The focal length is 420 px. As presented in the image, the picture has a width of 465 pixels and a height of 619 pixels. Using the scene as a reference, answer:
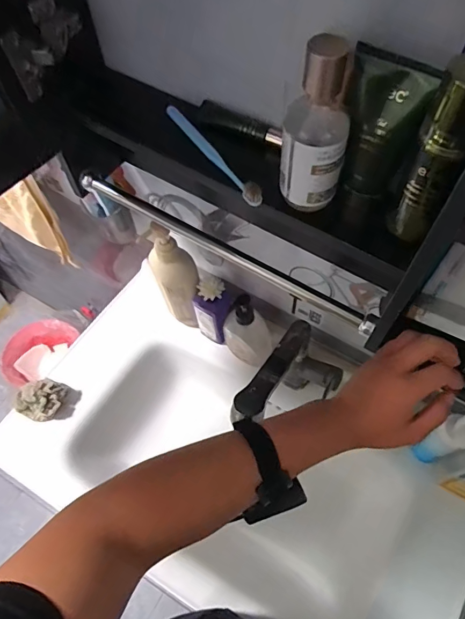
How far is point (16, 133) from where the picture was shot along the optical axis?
0.479 metres

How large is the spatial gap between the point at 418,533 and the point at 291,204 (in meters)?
0.561

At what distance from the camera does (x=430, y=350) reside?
15.93 inches

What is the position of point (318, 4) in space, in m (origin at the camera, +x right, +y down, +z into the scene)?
(0.073, -0.251, 0.366)

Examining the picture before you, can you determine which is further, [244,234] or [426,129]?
[244,234]

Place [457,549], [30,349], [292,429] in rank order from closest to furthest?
[292,429] < [457,549] < [30,349]

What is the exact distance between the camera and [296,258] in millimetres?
664

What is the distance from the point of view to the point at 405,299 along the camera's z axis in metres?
0.399

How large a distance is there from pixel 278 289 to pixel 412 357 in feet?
1.245

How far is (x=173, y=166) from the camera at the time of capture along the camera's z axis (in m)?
0.705

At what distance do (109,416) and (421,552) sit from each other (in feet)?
1.910

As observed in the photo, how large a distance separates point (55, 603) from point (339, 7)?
0.509m

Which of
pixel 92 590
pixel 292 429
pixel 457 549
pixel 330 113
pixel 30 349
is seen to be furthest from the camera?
pixel 30 349

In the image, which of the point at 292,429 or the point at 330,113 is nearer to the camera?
the point at 330,113

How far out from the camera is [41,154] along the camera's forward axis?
0.516 meters

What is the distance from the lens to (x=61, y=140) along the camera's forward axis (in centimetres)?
53.6

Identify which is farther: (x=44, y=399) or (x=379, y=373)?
(x=44, y=399)

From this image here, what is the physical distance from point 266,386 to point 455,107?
14.79 inches

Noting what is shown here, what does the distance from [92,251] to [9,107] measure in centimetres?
121.4

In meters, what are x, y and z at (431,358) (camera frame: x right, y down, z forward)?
(0.199, 0.049, 0.402)

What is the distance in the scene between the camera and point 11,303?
5.828 feet

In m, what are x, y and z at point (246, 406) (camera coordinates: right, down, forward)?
(0.020, 0.128, 0.542)

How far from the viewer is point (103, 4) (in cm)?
50.2
